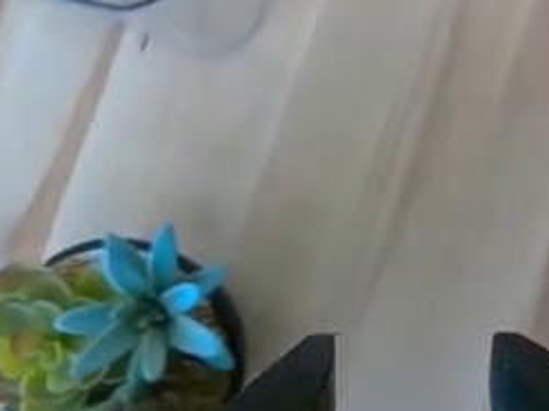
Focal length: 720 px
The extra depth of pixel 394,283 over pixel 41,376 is 4.8 centimeters.
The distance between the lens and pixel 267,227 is 34.2 centimeters.
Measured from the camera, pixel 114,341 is 25.1 centimeters away.
